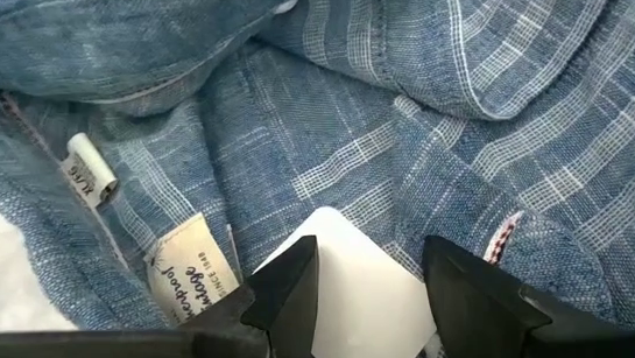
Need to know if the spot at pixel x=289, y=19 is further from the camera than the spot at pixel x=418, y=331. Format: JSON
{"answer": true}
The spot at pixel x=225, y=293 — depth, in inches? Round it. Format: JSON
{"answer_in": 4}
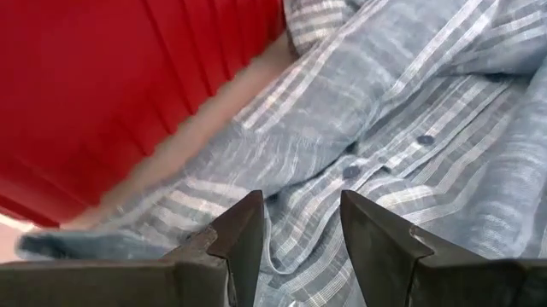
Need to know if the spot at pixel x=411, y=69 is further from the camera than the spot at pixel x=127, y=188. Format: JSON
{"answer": false}
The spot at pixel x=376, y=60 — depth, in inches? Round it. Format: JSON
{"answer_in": 9}
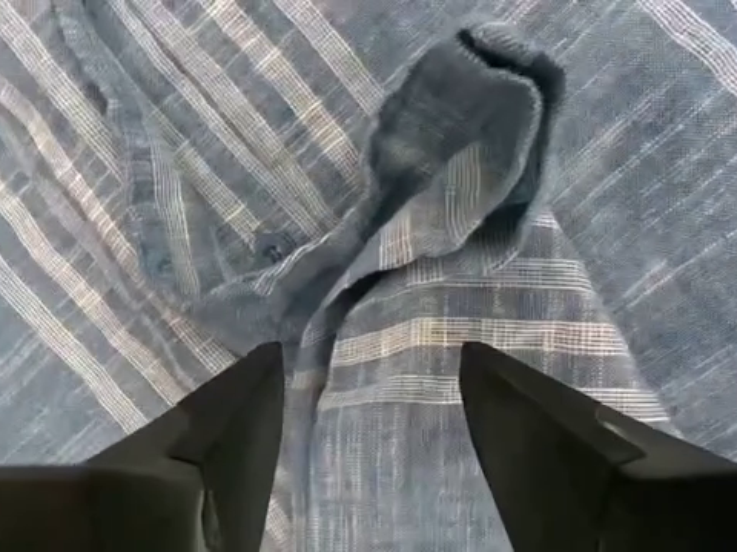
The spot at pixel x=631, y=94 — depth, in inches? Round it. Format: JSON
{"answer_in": 6}
